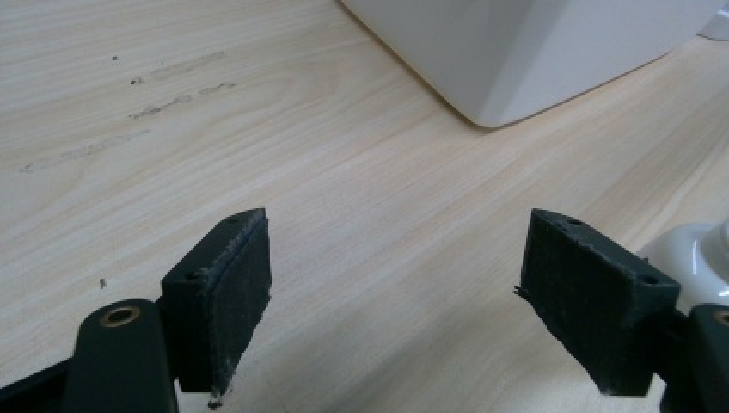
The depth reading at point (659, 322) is 6.6 cm.
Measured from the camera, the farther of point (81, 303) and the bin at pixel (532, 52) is the bin at pixel (532, 52).
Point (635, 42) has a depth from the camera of 19.9 cm.
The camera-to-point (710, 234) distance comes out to 9.6 cm.
